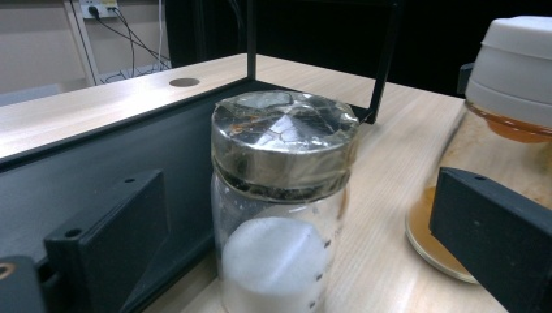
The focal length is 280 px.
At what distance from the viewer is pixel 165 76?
18.83 inches

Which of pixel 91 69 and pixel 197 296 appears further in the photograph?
pixel 91 69

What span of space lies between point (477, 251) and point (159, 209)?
3.59 inches

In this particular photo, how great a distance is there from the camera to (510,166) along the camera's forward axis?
0.403 ft

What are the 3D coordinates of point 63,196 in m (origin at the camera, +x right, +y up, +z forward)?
(-0.147, -0.027, 0.194)

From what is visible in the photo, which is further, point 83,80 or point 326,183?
point 83,80

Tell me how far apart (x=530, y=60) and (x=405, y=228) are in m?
0.112

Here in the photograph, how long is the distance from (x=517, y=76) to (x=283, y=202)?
10.5 cm

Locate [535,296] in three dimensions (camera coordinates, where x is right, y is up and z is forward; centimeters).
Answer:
(5.7, -3.1, 6.2)

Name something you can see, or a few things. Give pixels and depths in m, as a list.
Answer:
- salt jar (280, 215): 0.096 m

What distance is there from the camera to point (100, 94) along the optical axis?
0.398 metres

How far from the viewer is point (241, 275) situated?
0.377 ft

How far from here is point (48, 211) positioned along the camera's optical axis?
181mm

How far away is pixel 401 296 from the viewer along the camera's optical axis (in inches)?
5.85

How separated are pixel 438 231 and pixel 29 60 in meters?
1.663

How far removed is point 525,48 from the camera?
0.349 feet

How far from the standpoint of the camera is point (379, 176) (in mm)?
242

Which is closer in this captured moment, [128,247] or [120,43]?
[128,247]
